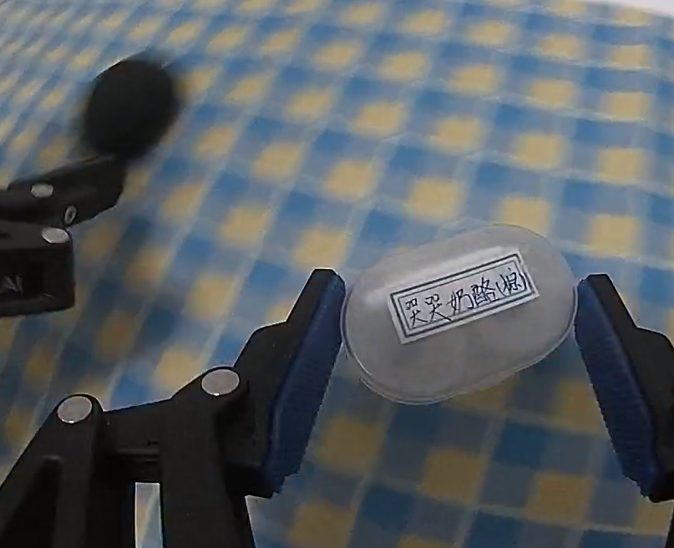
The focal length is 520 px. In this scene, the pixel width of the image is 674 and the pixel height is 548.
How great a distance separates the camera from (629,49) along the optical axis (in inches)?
6.74

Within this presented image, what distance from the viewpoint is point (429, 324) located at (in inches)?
4.79

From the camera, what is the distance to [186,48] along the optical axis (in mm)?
225

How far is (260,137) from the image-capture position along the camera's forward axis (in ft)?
0.630

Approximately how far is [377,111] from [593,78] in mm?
85

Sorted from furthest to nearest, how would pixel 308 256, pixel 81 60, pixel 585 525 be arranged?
1. pixel 81 60
2. pixel 308 256
3. pixel 585 525

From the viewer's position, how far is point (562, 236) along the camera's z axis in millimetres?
150

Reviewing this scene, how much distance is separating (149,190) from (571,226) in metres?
0.156

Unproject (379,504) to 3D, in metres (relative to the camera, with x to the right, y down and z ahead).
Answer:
(0.008, 0.065, 0.134)

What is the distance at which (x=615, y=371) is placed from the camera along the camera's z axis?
0.272ft

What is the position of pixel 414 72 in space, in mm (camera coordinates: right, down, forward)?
(29, -78, 189)

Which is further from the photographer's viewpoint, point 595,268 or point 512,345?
point 595,268

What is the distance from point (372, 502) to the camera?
0.135 metres

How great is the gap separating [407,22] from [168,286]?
14.5 cm

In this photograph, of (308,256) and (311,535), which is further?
(308,256)

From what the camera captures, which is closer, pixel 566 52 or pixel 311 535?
pixel 311 535

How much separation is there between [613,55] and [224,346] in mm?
183

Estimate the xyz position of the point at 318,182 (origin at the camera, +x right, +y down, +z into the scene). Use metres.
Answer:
(-0.007, -0.031, 0.178)

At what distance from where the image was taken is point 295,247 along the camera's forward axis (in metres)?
0.170

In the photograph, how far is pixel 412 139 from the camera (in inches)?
6.96

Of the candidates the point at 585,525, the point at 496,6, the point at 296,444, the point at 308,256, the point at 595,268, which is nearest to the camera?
the point at 296,444

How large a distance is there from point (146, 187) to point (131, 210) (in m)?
0.011

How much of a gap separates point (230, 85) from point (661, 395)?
19.5 centimetres
